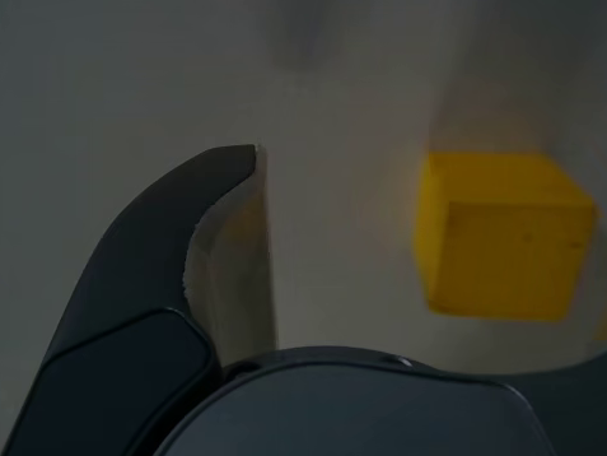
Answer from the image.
<question>Guess how far the spot at [242, 87] is from the lens. Report lengths in cm.</question>
<answer>16.8 cm</answer>
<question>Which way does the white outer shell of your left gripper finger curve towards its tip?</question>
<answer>The outer shell of your left finger is dark, not white, and it curves to the right towards its tip.</answer>
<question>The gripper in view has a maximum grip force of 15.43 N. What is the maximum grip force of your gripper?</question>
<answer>15.43 N</answer>
<question>Need the farther of the spot at [181, 124] and the spot at [85, 247] from the camera.</question>
<answer>The spot at [85, 247]</answer>
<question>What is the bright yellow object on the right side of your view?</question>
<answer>A cube</answer>
<question>is the spot at [544, 339] behind the yellow cube at [503, 232] depth-wise</question>
<answer>Yes</answer>
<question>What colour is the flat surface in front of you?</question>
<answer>Grey</answer>
<question>does the spot at [314, 17] sit further than 7.3 cm away from the lens</question>
<answer>Yes</answer>
